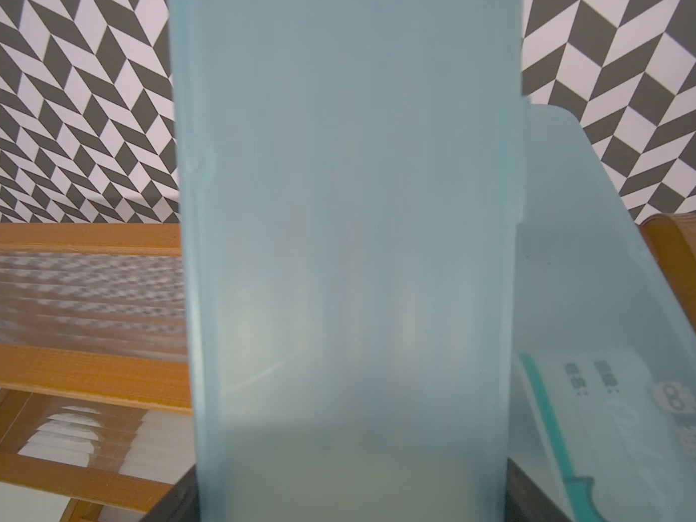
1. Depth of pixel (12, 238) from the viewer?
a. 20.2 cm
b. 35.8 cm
a
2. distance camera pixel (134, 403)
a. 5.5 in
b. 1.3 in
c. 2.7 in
a
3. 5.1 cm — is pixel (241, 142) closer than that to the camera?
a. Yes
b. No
b
